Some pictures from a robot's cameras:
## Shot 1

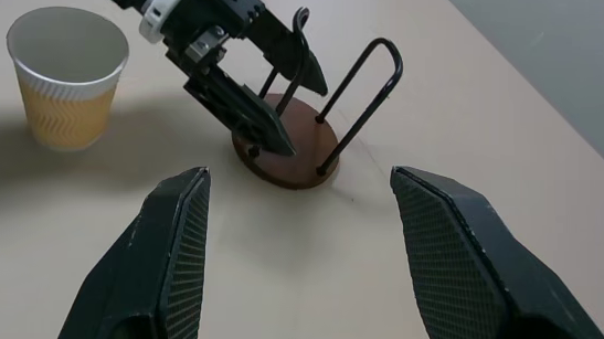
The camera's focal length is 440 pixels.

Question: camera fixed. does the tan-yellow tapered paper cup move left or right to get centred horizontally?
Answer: right

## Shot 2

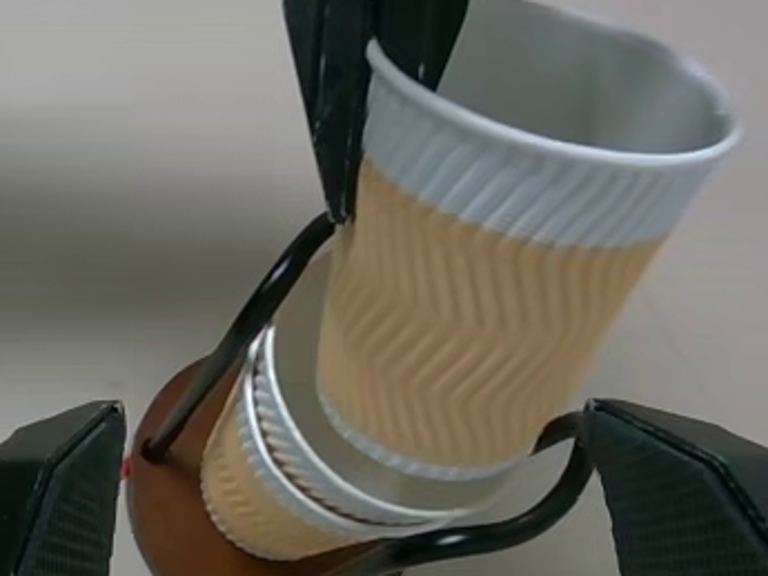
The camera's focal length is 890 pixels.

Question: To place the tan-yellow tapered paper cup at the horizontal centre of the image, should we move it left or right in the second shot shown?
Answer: left

